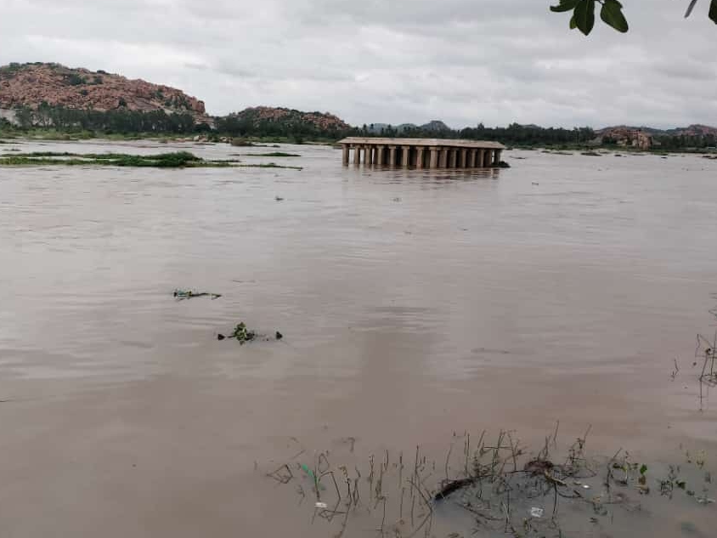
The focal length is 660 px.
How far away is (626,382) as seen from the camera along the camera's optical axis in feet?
20.5

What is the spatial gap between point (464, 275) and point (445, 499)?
270 inches

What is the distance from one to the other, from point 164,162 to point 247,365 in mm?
29990

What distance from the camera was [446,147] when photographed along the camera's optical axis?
4236 centimetres

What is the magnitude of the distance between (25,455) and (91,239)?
8.83 m

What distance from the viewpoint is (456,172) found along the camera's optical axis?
128 ft

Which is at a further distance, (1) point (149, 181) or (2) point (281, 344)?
(1) point (149, 181)

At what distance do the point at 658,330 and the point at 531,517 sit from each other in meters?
4.87

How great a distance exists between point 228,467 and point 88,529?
3.26 feet

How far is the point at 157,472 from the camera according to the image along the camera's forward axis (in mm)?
4284

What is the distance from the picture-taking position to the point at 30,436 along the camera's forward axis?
4628 millimetres

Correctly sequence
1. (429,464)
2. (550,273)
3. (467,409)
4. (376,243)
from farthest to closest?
(376,243), (550,273), (467,409), (429,464)

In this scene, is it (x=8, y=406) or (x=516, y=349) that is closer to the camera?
(x=8, y=406)

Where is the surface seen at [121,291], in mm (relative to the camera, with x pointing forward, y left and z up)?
(8683, 3185, -309)

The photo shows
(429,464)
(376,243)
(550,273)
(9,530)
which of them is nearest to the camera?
(9,530)

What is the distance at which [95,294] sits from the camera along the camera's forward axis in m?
8.47

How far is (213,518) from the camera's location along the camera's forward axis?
3826 mm

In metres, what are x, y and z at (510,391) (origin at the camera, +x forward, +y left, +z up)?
(5.91, -1.34, -1.09)

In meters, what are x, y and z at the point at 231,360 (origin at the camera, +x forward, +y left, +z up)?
(6.31, 1.23, -0.89)

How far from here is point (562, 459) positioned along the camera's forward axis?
467 centimetres

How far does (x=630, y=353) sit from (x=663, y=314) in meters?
2.03

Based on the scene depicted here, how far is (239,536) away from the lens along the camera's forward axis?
368 centimetres

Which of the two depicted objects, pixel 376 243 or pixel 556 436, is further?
pixel 376 243
